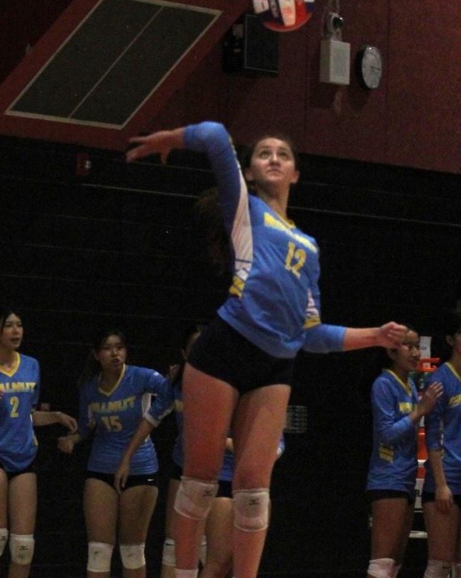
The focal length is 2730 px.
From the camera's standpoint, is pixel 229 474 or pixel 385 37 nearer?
pixel 229 474

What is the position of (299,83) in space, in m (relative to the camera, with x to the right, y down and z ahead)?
(0.59, -1.76, 23.43)

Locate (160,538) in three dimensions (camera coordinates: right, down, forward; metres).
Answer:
(-0.56, 2.01, 22.00)

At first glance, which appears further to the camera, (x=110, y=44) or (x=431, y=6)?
(x=431, y=6)

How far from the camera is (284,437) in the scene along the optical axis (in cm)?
2307

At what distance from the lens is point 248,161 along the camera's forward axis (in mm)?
10392

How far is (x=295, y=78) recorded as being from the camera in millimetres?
23399

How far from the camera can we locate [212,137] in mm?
9472

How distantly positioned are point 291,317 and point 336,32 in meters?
13.9

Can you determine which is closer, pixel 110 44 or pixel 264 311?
pixel 264 311

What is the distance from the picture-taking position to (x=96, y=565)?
53.8 feet

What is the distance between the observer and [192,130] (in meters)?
9.52

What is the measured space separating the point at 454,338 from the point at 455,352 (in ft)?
0.26

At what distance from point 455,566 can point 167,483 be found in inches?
266

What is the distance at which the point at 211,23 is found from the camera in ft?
68.7

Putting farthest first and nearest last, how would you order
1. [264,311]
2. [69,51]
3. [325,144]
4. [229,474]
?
[325,144], [69,51], [229,474], [264,311]

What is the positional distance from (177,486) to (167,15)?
5627 mm

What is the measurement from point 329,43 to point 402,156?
66.6 inches

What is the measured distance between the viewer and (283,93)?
23.3m

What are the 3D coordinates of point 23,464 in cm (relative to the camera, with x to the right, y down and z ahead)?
(-124, 105, 1639)

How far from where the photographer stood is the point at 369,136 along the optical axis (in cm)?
2432

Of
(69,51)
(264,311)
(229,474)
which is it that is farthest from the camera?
(69,51)

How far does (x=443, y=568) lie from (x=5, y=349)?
121 inches
